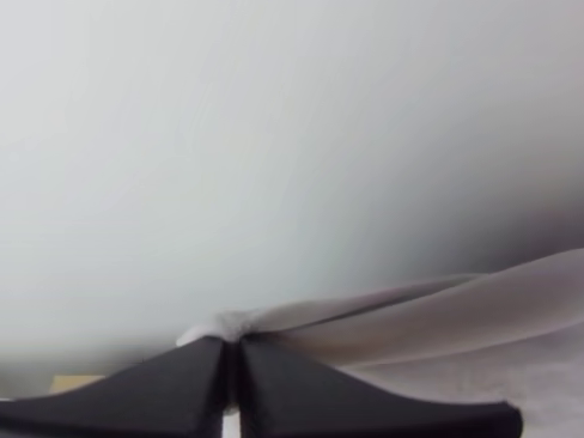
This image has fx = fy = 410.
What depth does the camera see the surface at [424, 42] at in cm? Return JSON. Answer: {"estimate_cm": 39.7}
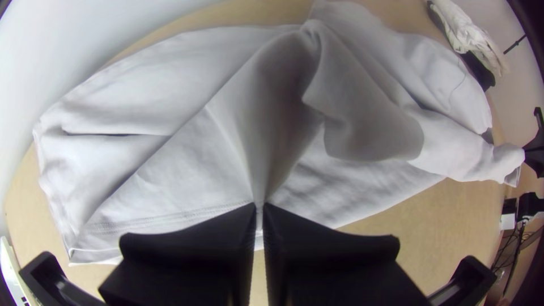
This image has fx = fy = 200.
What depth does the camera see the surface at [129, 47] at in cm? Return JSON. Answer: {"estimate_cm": 15.7}
